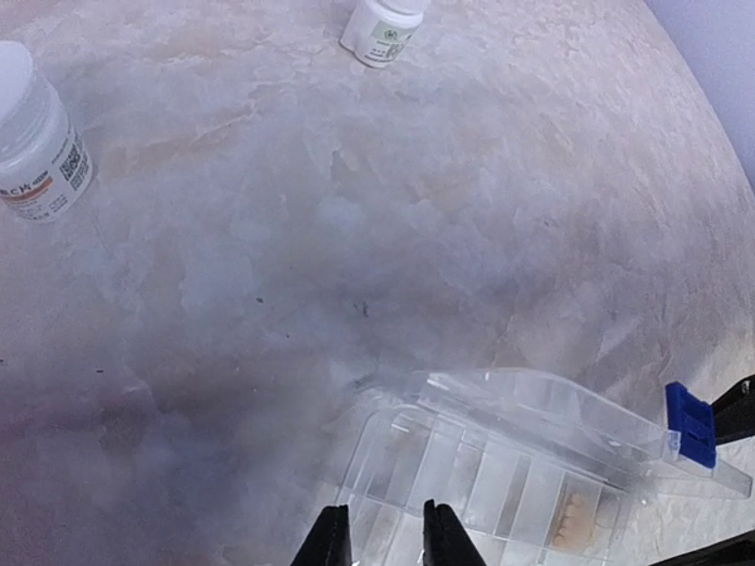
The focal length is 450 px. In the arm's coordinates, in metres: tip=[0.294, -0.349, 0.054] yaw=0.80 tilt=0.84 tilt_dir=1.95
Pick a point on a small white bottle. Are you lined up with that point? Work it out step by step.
Small white bottle: at (381, 25)
Spot straight below the gripper: (327, 496)
Gap right in the picture ≈ 0.009 m
Gap up in the picture ≈ 0.179 m
Picture right, in the arm's axes = (cos(yaw), sin(yaw)) = (cos(0.80), sin(0.80)) = (0.697, 0.717)
Picture up, in the arm's axes = (-sin(yaw), cos(yaw)) = (-0.717, 0.697)
Move = gap right * picture right + gap up * picture up = 0.009 * (0.697, 0.717) + 0.179 * (-0.717, 0.697) = (-0.122, 0.131) m
Goal = tip + move = (0.294, -0.349) + (-0.122, 0.131) = (0.172, -0.218) m
Length of the move = sqrt((-0.122)^2 + 0.131^2) = 0.179 m
Lined up (within 0.02 m)? 0.179 >= 0.02, so no
